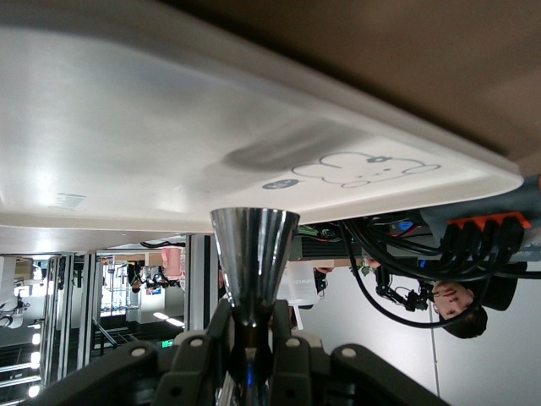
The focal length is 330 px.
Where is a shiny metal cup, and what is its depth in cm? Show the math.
Pixel: (254, 237)
Edge pixels: (255, 208), (255, 326)
Apparent size = 326 - 208 = 118 px
Physical size ≈ 4.9 cm
Depth = focal length * physical size / apparent size = 330 * 4.9 / 118 = 13.7 cm
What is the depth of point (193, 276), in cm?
48.7
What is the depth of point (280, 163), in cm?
14.9
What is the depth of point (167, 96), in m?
0.082
